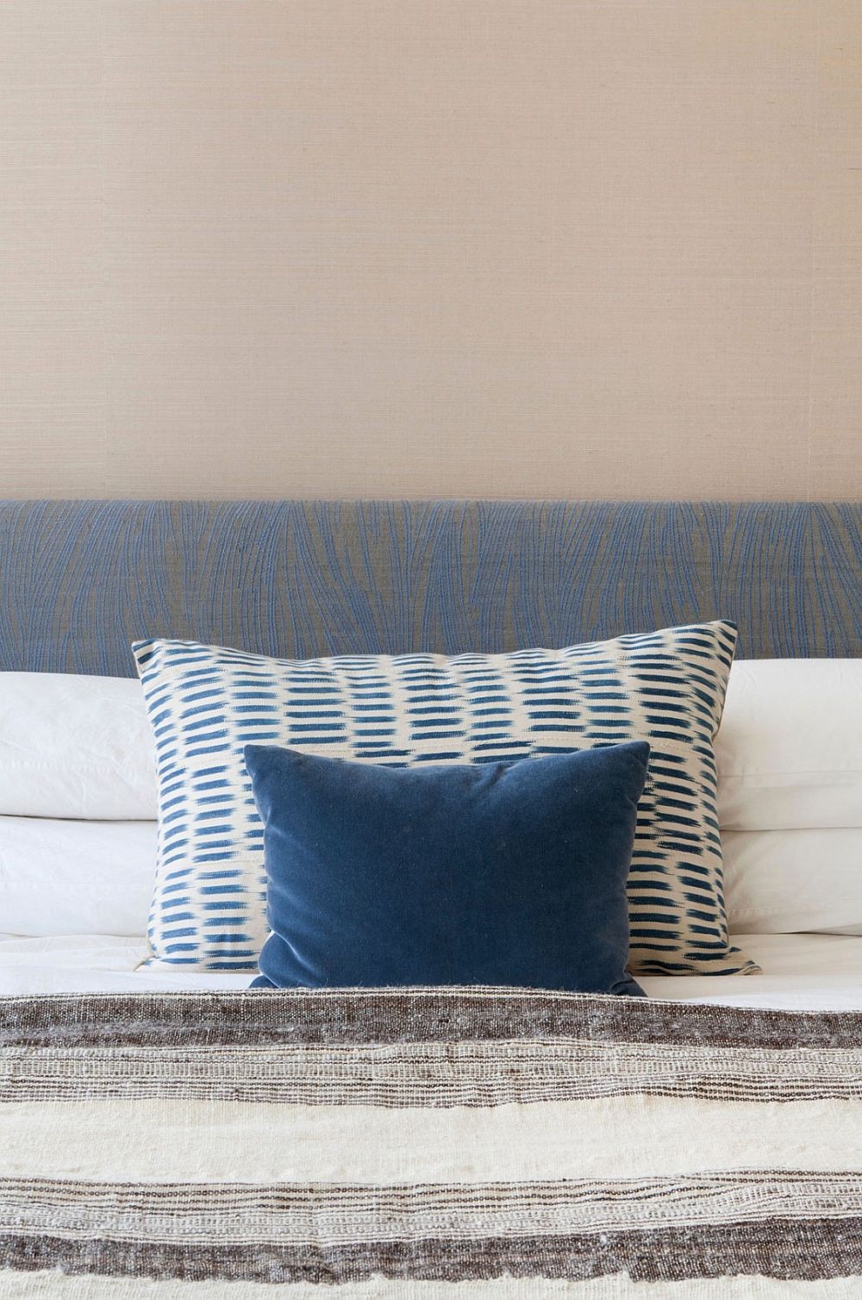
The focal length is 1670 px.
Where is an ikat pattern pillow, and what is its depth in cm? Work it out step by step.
Location: (436, 731)
Edge pixels: (160, 772), (711, 762)
Size in pixels = sqrt((711 - 160)^2 + (772 - 762)^2) = 551 px
Actual size: about 59.2 cm
Distance = focal length * actual size / size in pixels = 1670 * 59.2 / 551 = 179.4 cm
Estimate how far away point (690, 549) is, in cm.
225.3
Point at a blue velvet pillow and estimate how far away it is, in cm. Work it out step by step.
Location: (447, 870)
Edge pixels: (268, 870), (627, 870)
Size in pixels = 627 - 268 = 359 px
Actual size: about 34.3 cm
Distance = focal length * actual size / size in pixels = 1670 * 34.3 / 359 = 159.6 cm
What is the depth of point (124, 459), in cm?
237.7
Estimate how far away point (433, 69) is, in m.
2.338
